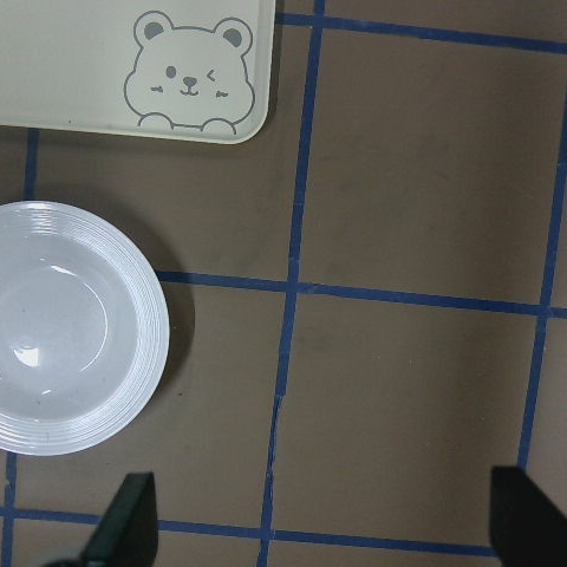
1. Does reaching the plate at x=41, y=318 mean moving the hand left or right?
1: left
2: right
1
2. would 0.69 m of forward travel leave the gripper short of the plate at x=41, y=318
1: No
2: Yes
1
